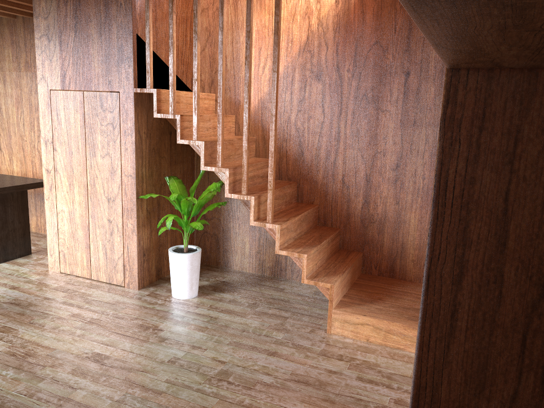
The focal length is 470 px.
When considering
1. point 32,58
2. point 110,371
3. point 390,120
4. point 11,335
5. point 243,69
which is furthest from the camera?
point 32,58

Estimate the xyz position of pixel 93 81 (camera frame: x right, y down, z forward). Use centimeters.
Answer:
(-143, -96, 363)

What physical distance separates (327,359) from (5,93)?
4.58 meters

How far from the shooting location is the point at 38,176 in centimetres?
519

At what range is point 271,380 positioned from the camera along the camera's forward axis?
263 centimetres

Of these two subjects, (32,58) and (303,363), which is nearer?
(303,363)

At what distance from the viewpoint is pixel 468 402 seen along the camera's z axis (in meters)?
0.37

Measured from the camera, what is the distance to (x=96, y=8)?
11.5ft

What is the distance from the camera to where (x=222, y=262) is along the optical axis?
14.6 feet

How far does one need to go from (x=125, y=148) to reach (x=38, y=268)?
60.0 inches

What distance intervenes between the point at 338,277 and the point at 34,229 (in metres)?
3.82

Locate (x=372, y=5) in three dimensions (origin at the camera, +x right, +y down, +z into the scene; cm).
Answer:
(70, -151, 352)

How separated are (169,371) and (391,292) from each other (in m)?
1.71

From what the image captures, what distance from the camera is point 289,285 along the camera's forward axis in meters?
4.06

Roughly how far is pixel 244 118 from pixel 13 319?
2100mm

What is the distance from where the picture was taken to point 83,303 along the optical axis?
352 cm

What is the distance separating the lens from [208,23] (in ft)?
13.4

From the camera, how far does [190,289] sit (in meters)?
3.66

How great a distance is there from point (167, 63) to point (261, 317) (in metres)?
2.46

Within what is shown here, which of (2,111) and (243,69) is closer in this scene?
(243,69)

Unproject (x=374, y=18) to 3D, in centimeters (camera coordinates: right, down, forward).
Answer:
(71, -141, 354)

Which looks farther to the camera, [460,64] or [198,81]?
[198,81]

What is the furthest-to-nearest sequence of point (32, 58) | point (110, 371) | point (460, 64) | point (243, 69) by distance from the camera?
point (32, 58) > point (243, 69) > point (110, 371) > point (460, 64)
